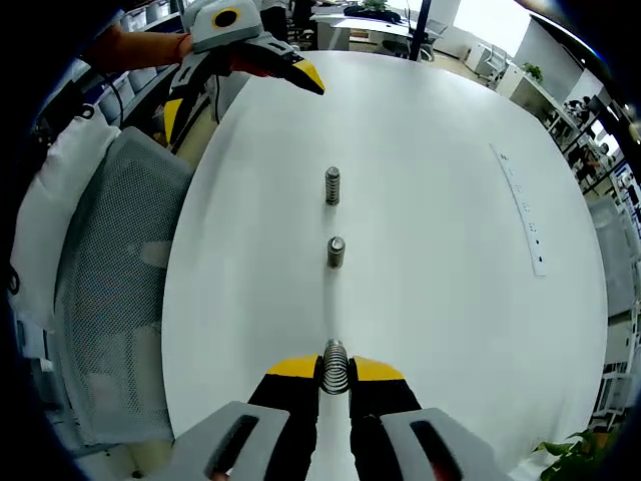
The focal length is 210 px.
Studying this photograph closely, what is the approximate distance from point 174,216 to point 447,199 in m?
0.42

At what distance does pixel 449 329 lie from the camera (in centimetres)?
21.4

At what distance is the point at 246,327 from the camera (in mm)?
213

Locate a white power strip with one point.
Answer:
(520, 200)

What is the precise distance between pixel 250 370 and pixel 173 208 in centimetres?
26.9

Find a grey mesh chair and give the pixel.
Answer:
(111, 302)

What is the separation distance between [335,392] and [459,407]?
21.9 cm

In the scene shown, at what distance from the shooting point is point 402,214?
256mm

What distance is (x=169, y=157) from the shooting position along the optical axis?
237 millimetres

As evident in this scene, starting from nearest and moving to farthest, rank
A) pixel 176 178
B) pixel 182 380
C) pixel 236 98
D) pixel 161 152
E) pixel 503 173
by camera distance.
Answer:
pixel 182 380, pixel 161 152, pixel 176 178, pixel 503 173, pixel 236 98

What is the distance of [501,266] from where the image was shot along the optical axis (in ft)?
0.78

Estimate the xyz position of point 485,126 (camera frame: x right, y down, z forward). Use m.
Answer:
(0.380, -0.320, 0.344)

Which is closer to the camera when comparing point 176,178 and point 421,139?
point 176,178

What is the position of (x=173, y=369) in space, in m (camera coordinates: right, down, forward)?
(-0.200, 0.144, 0.190)

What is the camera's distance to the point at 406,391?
0.232 ft

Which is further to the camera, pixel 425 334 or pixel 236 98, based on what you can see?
pixel 236 98

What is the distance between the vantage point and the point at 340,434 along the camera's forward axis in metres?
0.18

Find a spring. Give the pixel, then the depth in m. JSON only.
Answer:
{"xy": [336, 359], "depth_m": 0.111}

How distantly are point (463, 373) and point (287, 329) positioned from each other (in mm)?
220

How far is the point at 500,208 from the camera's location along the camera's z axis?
10.57 inches
